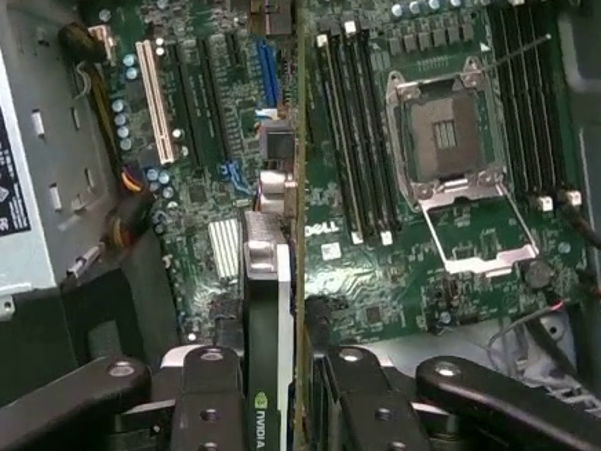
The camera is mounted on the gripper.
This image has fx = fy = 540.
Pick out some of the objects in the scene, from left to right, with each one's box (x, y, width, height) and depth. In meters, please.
1. black RAM slot: [165, 41, 38, 127]; 0.384 m
2. black RAM slot: [197, 39, 33, 122]; 0.380 m
3. black RAM slot: [316, 44, 47, 190]; 0.390 m
4. black RAM slot: [329, 36, 47, 203]; 0.382 m
5. black RAM slot: [343, 36, 47, 196]; 0.388 m
6. black RAM slot: [357, 30, 44, 200]; 0.386 m
7. metal CPU socket: [408, 92, 74, 90]; 0.388 m
8. black RAM slot: [489, 8, 40, 188]; 0.382 m
9. black RAM slot: [502, 7, 41, 187]; 0.384 m
10. black RAM slot: [516, 4, 42, 192]; 0.376 m
11. black RAM slot: [533, 1, 35, 187]; 0.377 m

